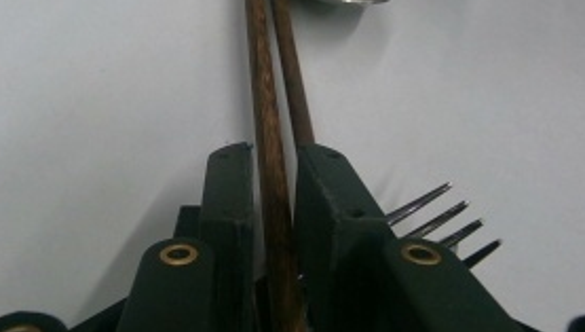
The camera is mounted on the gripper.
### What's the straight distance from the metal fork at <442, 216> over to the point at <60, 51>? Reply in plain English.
12.2cm

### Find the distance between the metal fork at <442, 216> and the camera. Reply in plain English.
Approximately 13.6cm.

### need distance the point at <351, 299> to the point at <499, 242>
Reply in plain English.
They're about 7.9cm apart.

